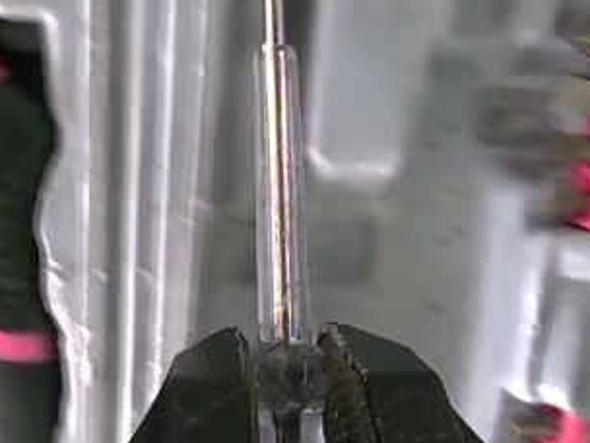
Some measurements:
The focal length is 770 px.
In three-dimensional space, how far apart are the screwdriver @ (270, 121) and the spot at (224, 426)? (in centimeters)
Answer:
4.8cm.
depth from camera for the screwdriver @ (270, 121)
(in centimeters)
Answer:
10.7cm.
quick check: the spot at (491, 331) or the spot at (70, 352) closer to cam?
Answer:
The spot at (70, 352).
